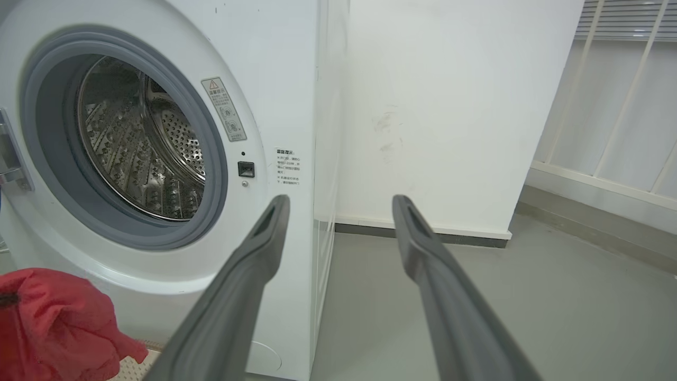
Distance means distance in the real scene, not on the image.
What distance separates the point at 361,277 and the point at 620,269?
98.2 centimetres

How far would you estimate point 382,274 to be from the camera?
86.9 centimetres

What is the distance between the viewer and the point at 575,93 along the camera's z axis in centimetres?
117.7

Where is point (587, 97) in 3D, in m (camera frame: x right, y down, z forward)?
(1.157, -0.419, 1.151)

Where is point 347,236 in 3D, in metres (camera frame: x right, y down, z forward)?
(0.042, 0.196, 1.067)

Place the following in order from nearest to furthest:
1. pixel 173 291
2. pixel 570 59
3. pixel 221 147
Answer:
pixel 221 147, pixel 173 291, pixel 570 59

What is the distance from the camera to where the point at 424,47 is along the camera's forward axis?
2.615 feet

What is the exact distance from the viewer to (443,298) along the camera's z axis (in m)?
0.072

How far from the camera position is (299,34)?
27.2cm

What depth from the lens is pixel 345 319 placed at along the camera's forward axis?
709 mm

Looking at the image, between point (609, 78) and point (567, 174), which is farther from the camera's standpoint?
point (567, 174)

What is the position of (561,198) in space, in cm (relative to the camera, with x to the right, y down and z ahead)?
(118.3, 5.5, 133.6)

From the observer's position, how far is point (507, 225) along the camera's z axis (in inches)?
38.84

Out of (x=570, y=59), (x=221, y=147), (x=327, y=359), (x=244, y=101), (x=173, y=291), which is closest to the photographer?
(x=244, y=101)

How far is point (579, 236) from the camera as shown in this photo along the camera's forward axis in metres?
1.115

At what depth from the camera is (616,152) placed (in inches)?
44.76

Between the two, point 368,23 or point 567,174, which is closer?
point 368,23

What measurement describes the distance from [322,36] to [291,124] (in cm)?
10.3

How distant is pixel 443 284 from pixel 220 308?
2.40 inches

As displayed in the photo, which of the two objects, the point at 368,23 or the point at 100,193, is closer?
the point at 100,193

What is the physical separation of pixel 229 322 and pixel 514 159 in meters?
1.060

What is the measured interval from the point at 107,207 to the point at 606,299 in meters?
1.371

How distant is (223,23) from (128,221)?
41.2 centimetres
